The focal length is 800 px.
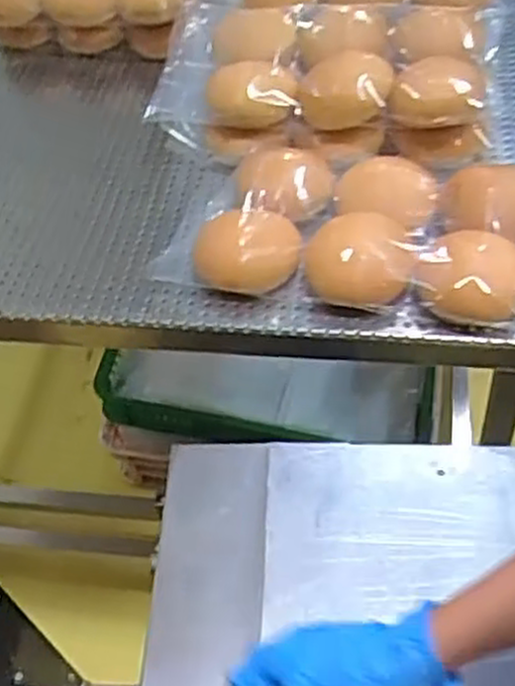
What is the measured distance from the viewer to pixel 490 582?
0.46m

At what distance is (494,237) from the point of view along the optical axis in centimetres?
71.2

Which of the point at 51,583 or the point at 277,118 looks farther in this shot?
the point at 51,583

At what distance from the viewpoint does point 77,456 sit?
71.15 inches

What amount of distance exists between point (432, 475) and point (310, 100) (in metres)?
0.40

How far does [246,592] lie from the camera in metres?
0.62

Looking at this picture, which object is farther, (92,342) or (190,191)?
(190,191)

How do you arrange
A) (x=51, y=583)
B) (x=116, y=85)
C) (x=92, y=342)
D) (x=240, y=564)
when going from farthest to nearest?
(x=51, y=583), (x=116, y=85), (x=92, y=342), (x=240, y=564)

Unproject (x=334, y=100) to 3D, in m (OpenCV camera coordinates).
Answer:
(0.079, -0.250, 0.808)

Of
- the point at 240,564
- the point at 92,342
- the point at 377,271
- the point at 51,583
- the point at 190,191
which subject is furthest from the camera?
the point at 51,583

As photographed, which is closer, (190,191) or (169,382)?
(190,191)

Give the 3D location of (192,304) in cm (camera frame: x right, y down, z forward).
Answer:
(-6.1, -3.6, 74.6)

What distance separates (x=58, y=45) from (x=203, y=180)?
32.1cm

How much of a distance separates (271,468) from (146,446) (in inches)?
33.98

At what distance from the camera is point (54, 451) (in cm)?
179.9

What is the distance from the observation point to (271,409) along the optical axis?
1.49m

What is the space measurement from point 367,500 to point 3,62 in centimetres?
78.1

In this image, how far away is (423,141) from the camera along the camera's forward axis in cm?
80.1

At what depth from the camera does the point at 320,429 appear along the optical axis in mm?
1488

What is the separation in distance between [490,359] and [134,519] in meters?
0.89

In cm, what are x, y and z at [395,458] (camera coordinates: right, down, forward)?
(11.8, 9.9, 68.6)

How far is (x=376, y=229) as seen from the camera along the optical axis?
724mm

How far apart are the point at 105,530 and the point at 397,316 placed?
903 mm
